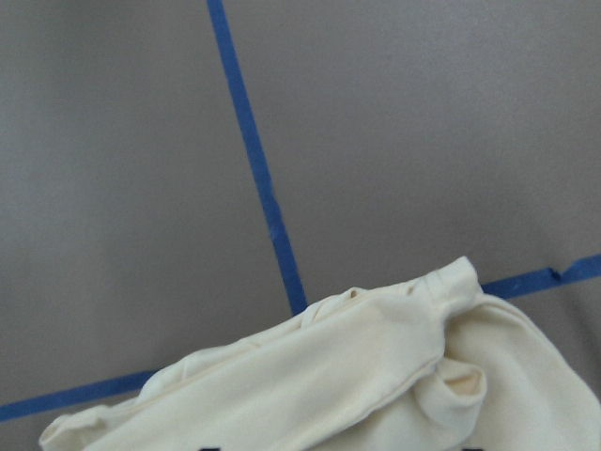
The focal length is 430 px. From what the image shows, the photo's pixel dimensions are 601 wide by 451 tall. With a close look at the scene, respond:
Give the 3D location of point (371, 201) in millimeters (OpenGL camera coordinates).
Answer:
(38, 12, -236)

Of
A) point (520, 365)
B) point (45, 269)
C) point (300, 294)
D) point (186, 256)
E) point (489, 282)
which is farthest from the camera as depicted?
point (45, 269)

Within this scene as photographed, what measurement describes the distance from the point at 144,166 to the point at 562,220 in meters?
0.238

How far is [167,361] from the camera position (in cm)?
25.5

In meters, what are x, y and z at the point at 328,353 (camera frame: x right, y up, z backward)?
(0.012, -0.061, -0.203)

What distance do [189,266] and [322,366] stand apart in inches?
4.11

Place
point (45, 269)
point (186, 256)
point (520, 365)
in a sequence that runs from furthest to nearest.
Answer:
1. point (45, 269)
2. point (186, 256)
3. point (520, 365)

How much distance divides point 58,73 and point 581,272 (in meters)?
0.343

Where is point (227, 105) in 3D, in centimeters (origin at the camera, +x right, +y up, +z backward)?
(-4.5, 7.2, -26.5)

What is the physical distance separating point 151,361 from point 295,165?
0.469 ft

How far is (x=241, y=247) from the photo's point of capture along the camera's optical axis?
251 millimetres

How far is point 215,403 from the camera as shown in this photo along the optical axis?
21.4cm

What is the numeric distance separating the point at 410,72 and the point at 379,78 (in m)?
0.017

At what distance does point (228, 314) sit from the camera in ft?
0.815

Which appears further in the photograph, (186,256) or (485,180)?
(186,256)

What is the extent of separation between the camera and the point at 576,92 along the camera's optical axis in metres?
0.216

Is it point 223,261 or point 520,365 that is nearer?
point 520,365

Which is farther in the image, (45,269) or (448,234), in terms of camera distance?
(45,269)

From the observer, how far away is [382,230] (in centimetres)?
23.2

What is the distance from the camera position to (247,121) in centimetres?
26.1

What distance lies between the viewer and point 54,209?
289 millimetres

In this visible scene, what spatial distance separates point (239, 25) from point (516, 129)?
17.3 cm

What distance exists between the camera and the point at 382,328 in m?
0.203
